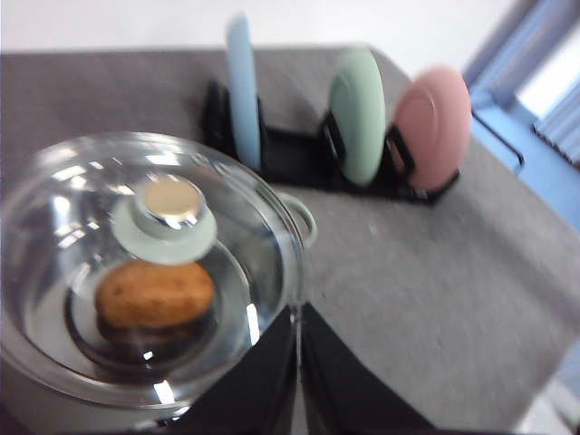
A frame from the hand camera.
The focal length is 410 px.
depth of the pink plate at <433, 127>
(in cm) 59.9 cm from the camera.
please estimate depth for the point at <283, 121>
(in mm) Maybe 737 mm.
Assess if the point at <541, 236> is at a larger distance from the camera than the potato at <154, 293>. yes
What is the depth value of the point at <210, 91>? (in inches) Roughly 24.1 in from the viewpoint.
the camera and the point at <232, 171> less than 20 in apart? yes
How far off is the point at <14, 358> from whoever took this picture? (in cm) Approximately 23.8 cm.
